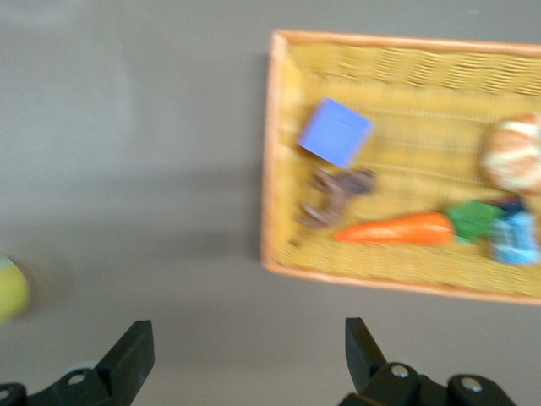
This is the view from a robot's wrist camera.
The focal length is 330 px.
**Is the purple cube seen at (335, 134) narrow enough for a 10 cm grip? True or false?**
true

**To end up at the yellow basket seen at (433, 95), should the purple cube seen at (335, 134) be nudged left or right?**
right

